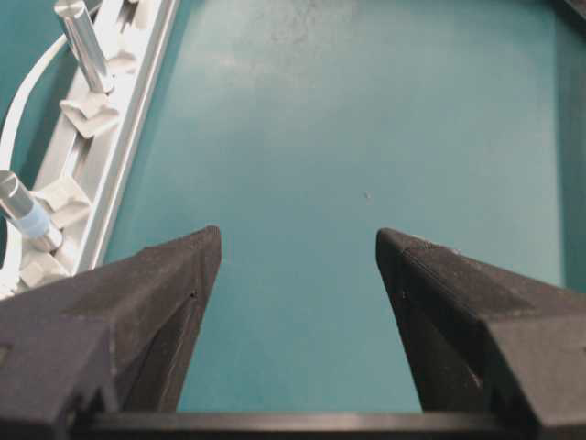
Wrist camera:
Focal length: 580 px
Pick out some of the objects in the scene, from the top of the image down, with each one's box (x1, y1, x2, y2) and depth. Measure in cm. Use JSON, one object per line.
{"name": "metal cylinder", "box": [54, 0, 114, 93], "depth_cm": 22.9}
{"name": "aluminum rail", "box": [5, 0, 180, 292], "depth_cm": 27.5}
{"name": "white plastic v-block", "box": [60, 92, 119, 138], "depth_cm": 26.0}
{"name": "metal cylinder", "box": [0, 170, 62, 252], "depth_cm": 20.3}
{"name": "white plastic v-block", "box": [33, 176, 91, 229], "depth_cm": 24.2}
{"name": "white plastic v-block", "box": [20, 250, 70, 289], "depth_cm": 23.1}

